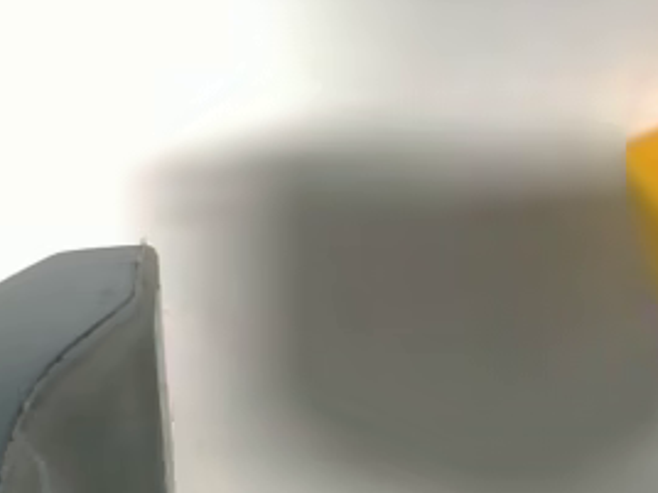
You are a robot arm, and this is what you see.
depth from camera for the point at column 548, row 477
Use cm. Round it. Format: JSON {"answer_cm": 24}
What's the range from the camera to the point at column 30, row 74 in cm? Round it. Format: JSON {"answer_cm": 19}
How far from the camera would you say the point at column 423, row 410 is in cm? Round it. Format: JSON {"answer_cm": 23}
